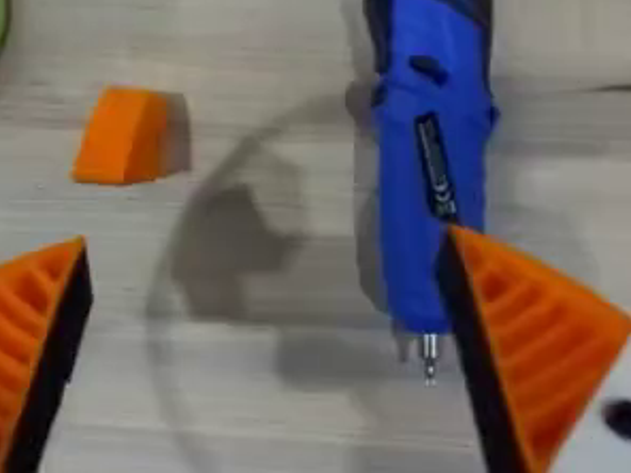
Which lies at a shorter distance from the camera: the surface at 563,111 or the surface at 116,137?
surface at 116,137

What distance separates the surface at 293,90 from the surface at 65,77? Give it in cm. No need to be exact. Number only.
11

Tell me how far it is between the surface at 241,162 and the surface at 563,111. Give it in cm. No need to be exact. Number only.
15

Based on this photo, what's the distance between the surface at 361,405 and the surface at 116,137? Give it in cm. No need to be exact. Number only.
18

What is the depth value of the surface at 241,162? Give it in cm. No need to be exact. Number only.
37

